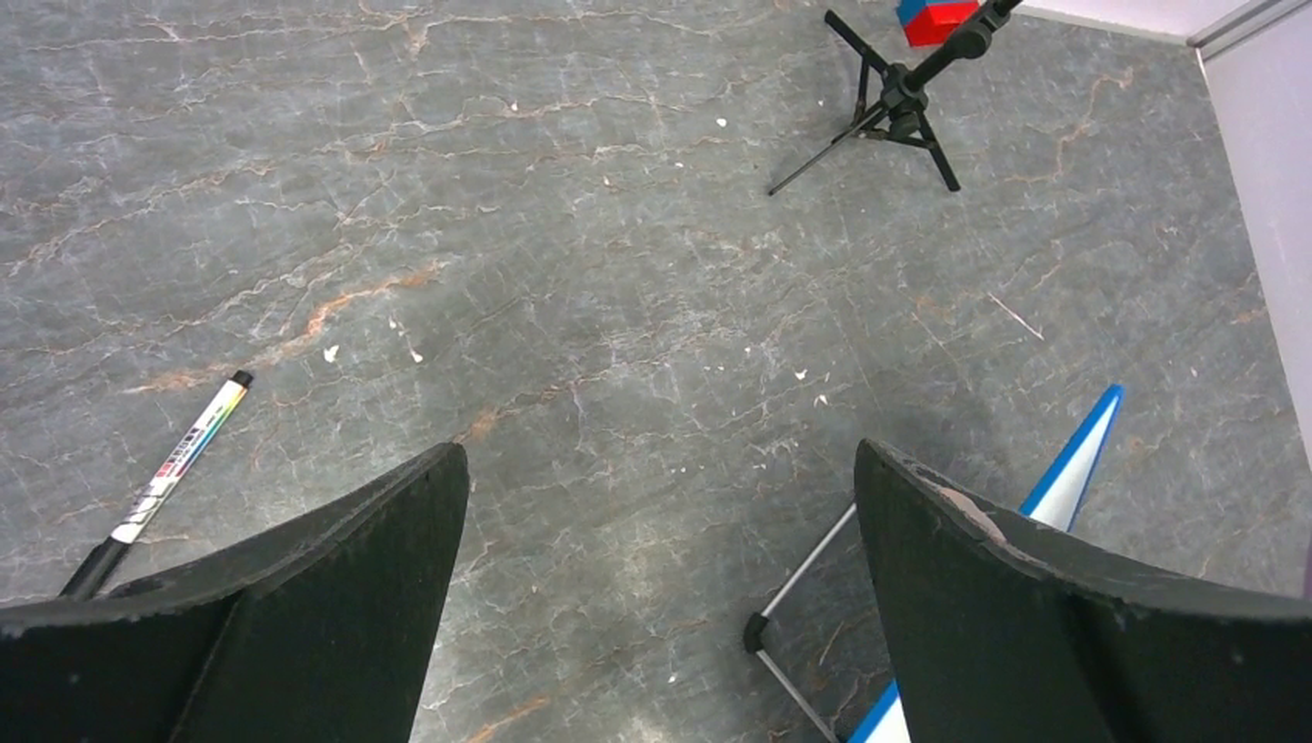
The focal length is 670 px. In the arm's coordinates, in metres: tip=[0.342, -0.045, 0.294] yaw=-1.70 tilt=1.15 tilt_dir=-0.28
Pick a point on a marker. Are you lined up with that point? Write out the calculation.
Marker: at (102, 561)
Where the gripper would land if lowered vertically: (510, 509)
Error right in the image ≈ -0.199 m
Error up in the image ≈ -0.029 m
Image right, in the arm's axes = (cos(yaw), sin(yaw)) = (cos(-1.70), sin(-1.70)) = (-0.129, -0.992)
Image up, in the arm's axes = (-sin(yaw), cos(yaw)) = (0.992, -0.129)
Move = error right × image right + error up × image up = -0.199 × (-0.129, -0.992) + (-0.029) × (0.992, -0.129) = (-0.003, 0.201) m
Goal = tip + move = (0.342, -0.045) + (-0.003, 0.201) = (0.339, 0.156) m
Length of the move = √((-0.003)² + 0.201²) = 0.201 m
Lined up (within 0.02 m)? 0.201 ≥ 0.02, so no
